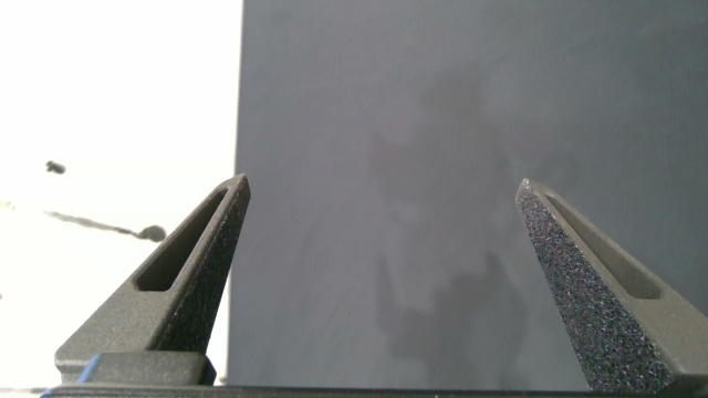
Prompt: Could you estimate how far the spot at (x=329, y=217) is from the camera, in inches? Just the number.
Response: 14.4

Prompt: Check whether the distance from the camera to the spot at (x=409, y=94) exceeds 9 inches. (Y/N)
Response: Y

Prompt: How do the spot at (x=283, y=52) and the spot at (x=680, y=338) compare, which is closer to the camera?
Response: spot at (x=680, y=338)

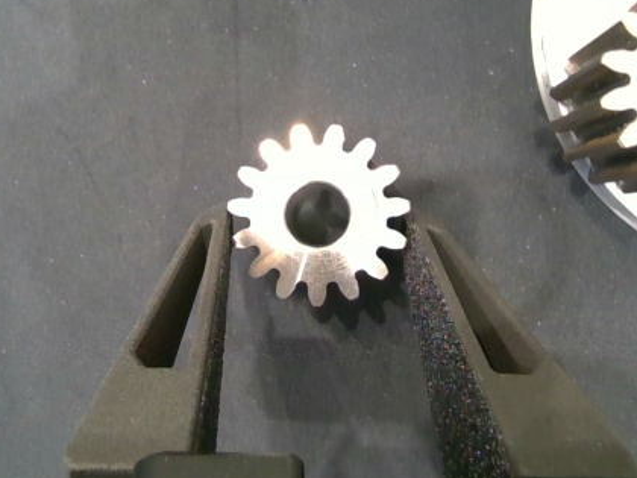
Prompt: Could you estimate how far the spot at (x=546, y=442) is from the camera, in inches? Just the number.
Response: 2.8

Prompt: Check whether the distance from the camera to the spot at (x=389, y=342) exceeds 12 inches. (Y/N)
Response: N

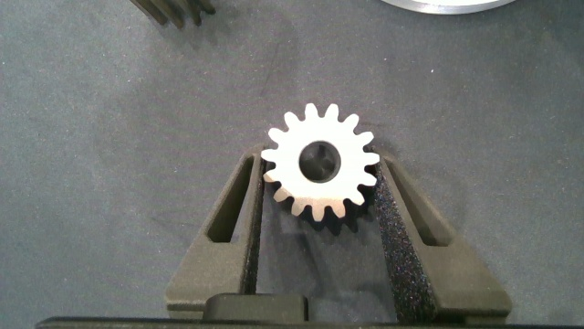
Prompt: Could you estimate how far the spot at (x=257, y=22) is from the camera, in inches? Just the number.
Response: 5.2

Prompt: Check whether the distance from the camera to the spot at (x=322, y=79) exceeds 10 inches. (Y/N)
Response: N

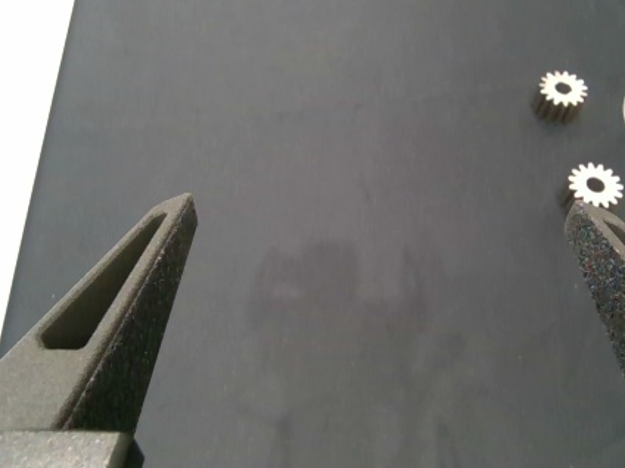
Prompt: Could you estimate how far the spot at (x=597, y=239) is from the camera, in inches? Just the number.
Response: 4.2

Prompt: Check whether the distance from the camera to the spot at (x=207, y=330) exceeds 7.9 inches. (Y/N)
Response: Y

